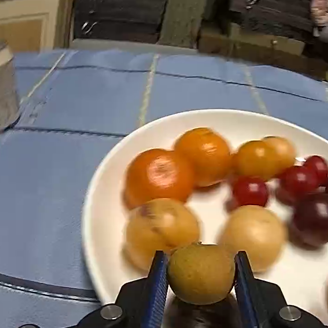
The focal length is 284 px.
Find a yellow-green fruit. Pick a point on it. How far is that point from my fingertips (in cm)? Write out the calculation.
Where the fingertips would meet: pixel (200, 261), depth ≈ 13.1 cm
Yellow-green fruit: pixel (200, 272), depth ≈ 10.6 cm
Ahead = object depth - fingertip depth = 10.6 - 13.1 = -2.5 cm
Right of the fingertips ≈ 0.0 cm
Down from the fingertips ≈ -0.2 cm
Total distance = sqrt(ahead^2 + right^2 + down^2) = sqrt((-2.5)^2 + 0.0^2 + (-0.2)^2) = 2.5 cm
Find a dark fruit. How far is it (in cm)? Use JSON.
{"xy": [202, 327], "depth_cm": 11.7}
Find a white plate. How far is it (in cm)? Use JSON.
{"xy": [108, 168], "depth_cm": 18.4}
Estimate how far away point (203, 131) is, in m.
0.214
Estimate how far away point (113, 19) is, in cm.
100.7
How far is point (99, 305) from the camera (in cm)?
15.0
